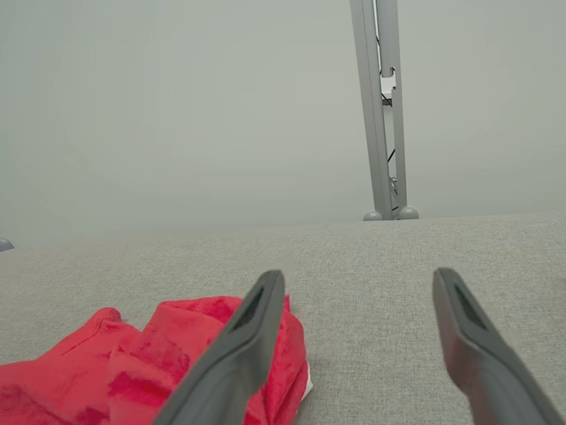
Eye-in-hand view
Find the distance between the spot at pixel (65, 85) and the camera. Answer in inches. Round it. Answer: 31 inches.
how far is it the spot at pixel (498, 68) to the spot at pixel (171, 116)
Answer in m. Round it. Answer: 0.59 meters.
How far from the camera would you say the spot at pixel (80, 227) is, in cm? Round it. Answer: 95 centimeters.
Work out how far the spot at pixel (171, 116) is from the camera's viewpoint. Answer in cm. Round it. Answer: 75 centimeters.
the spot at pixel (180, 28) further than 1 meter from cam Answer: No.
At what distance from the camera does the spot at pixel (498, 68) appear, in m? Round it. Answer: 0.53 meters.
